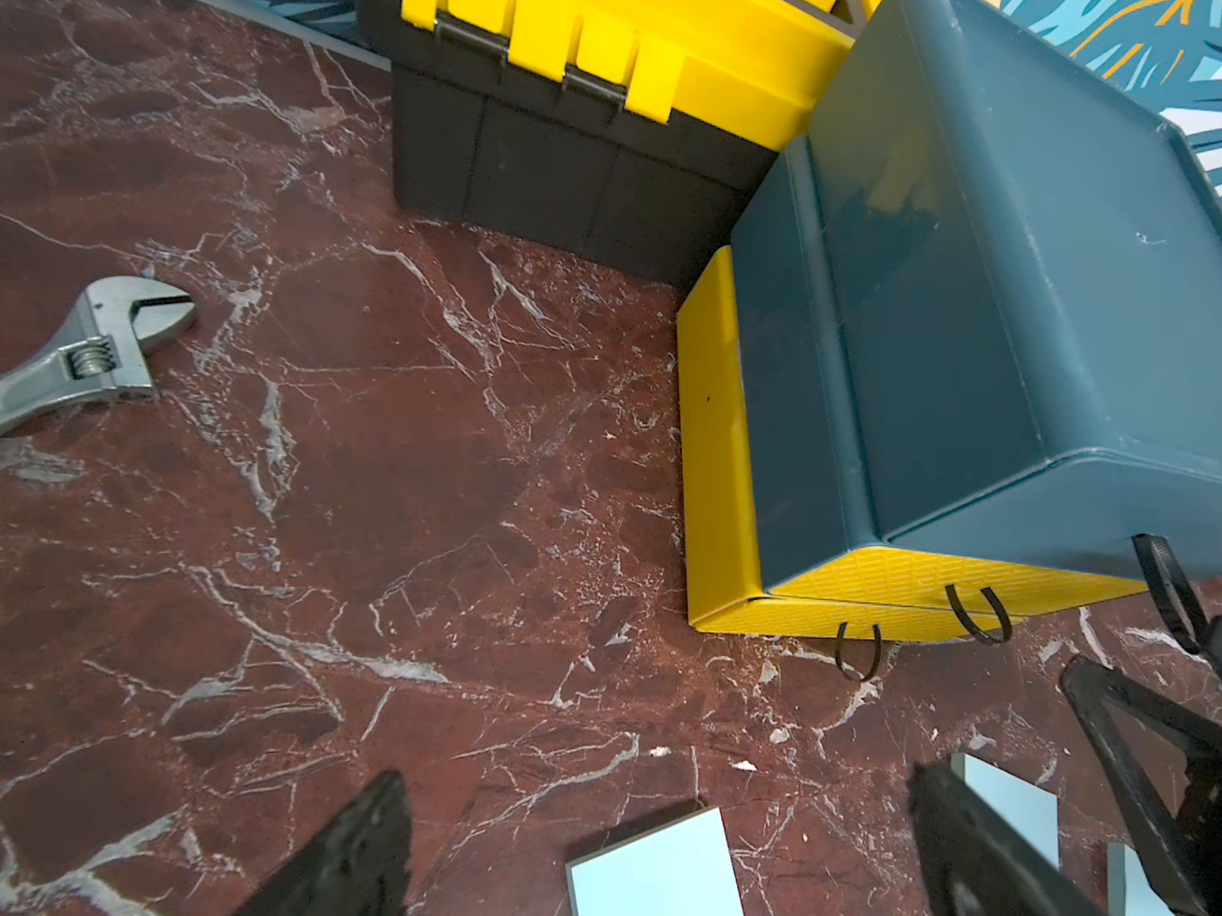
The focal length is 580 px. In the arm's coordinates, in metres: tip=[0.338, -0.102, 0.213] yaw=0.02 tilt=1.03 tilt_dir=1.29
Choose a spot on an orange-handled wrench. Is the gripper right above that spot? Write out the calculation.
Orange-handled wrench: at (127, 313)
Where the gripper would land: (462, 793)
Error right in the image ~ -0.176 m
Error up in the image ~ 0.179 m
Image right, in the arm's axes = (cos(yaw), sin(yaw)) = (cos(0.02), sin(0.02)) = (1.000, 0.020)
Image up, in the arm's axes = (-sin(yaw), cos(yaw)) = (-0.020, 1.000)
Move = error right * image right + error up * image up = -0.176 * (1.000, 0.020) + 0.179 * (-0.020, 1.000) = (-0.180, 0.175) m
Goal = tip + move = (0.338, -0.102) + (-0.180, 0.175) = (0.158, 0.073) m
Distance to move = sqrt((-0.180)**2 + 0.175**2) = 0.251 m
Lined up (within 0.02 m)? 0.251 >= 0.02, so no
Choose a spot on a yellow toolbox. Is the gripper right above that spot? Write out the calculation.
Yellow toolbox: at (883, 585)
Where the gripper would land: (462, 793)
Error right in the image ~ 0.143 m
Error up in the image ~ 0.073 m
Image right, in the arm's axes = (cos(yaw), sin(yaw)) = (cos(0.02), sin(0.02)) = (1.000, 0.020)
Image up, in the arm's axes = (-sin(yaw), cos(yaw)) = (-0.020, 1.000)
Move = error right * image right + error up * image up = 0.143 * (1.000, 0.020) + 0.073 * (-0.020, 1.000) = (0.142, 0.076) m
Goal = tip + move = (0.338, -0.102) + (0.142, 0.076) = (0.480, -0.026) m
Distance to move = sqrt(0.142**2 + 0.076**2) = 0.161 m
Lined up (within 0.02 m)? 0.161 >= 0.02, so no
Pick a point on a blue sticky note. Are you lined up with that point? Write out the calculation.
Blue sticky note: at (654, 889)
Where the gripper would land: (462, 793)
Error right in the image ~ 0.089 m
Error up in the image ~ -0.037 m
Image right, in the arm's axes = (cos(yaw), sin(yaw)) = (cos(0.02), sin(0.02)) = (1.000, 0.020)
Image up, in the arm's axes = (-sin(yaw), cos(yaw)) = (-0.020, 1.000)
Move = error right * image right + error up * image up = 0.089 * (1.000, 0.020) + (-0.037) * (-0.020, 1.000) = (0.090, -0.035) m
Goal = tip + move = (0.338, -0.102) + (0.090, -0.035) = (0.428, -0.137) m
Distance to move = sqrt(0.090**2 + (-0.035)**2) = 0.097 m
Lined up (within 0.02 m)? 0.097 >= 0.02, so no
